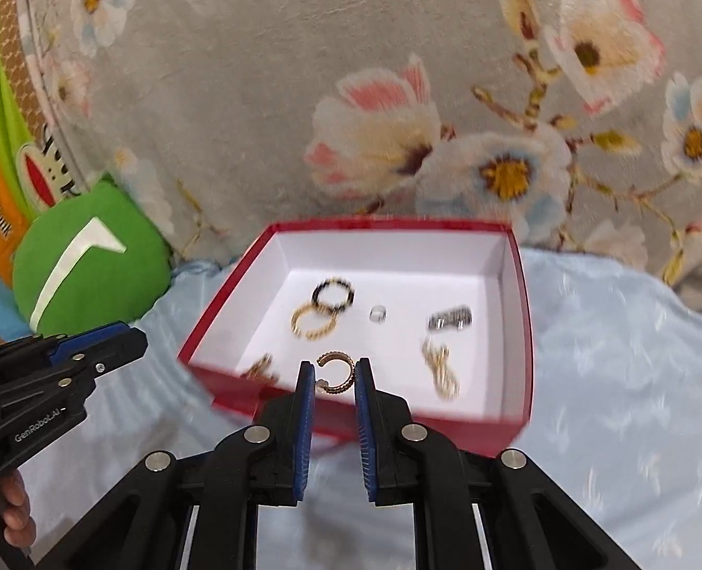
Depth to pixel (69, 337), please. 13.9 cm
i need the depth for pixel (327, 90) 33.1 cm
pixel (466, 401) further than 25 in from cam nope
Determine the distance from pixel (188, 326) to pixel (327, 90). 38.6 cm
